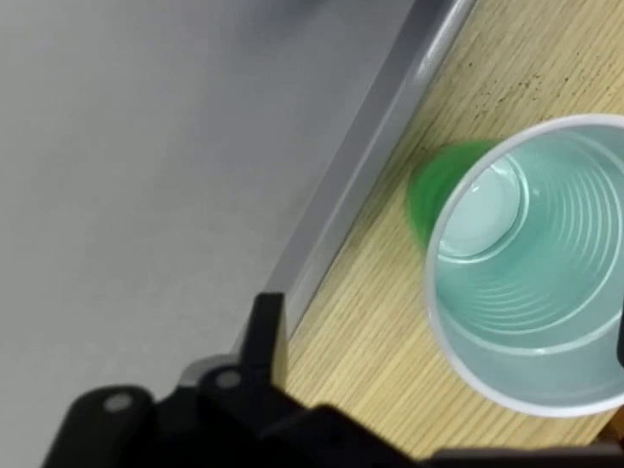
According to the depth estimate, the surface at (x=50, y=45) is 266 millimeters from the camera.
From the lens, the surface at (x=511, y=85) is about 282 millimeters away.
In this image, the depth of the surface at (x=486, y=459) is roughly 90 millimeters.
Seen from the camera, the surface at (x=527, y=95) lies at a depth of 284 millimeters.
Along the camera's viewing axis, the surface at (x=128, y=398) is 108 millimeters out.
